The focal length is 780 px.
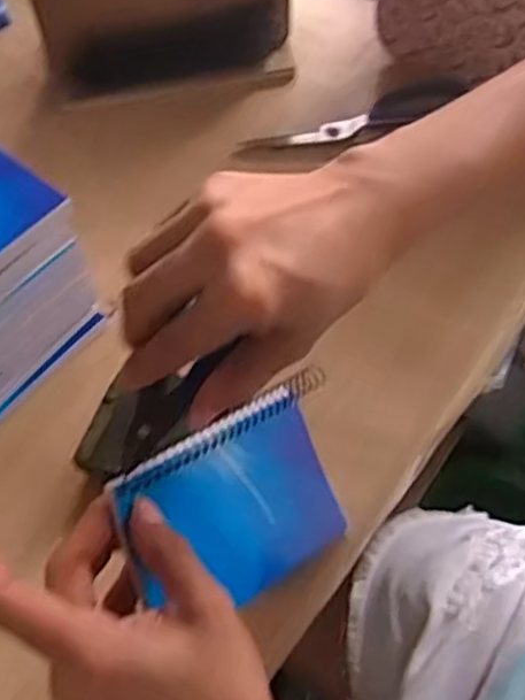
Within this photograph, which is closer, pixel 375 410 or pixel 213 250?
pixel 213 250

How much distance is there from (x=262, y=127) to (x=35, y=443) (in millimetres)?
339

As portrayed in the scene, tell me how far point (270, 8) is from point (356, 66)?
0.297ft

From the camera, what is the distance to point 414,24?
0.609 m

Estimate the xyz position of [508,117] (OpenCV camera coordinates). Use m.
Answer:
(0.107, -0.102, 0.342)

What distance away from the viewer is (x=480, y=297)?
56.7 centimetres

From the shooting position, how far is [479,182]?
34.5cm

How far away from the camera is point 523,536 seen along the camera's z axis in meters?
0.607

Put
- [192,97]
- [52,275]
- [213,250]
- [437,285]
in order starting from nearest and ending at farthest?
[213,250] < [52,275] < [437,285] < [192,97]

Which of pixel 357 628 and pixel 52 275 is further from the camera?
pixel 357 628

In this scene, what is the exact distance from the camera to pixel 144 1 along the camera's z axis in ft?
1.975

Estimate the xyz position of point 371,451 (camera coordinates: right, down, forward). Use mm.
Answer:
(65, 61, 478)

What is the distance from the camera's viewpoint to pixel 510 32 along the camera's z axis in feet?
1.840

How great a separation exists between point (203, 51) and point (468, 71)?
21.3 cm

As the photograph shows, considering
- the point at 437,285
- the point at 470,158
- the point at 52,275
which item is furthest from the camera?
the point at 437,285

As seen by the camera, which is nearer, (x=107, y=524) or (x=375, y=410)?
(x=107, y=524)

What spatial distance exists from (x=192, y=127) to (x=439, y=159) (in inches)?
14.72

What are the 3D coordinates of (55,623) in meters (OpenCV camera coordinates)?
(-0.079, 0.104, 0.300)

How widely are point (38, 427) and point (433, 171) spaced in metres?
0.292

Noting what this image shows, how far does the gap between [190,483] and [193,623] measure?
0.266ft

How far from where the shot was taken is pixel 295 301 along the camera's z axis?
12.11 inches

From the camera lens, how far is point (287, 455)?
431 millimetres

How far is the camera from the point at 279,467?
1.393ft
